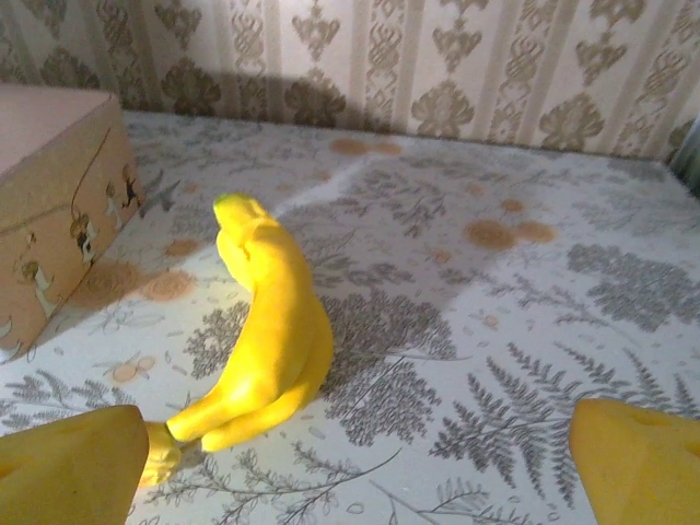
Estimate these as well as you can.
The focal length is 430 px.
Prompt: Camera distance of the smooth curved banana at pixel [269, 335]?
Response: roughly 177 mm

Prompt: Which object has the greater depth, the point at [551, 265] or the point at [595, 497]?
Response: the point at [551, 265]

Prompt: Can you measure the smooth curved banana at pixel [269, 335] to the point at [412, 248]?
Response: roughly 172 mm

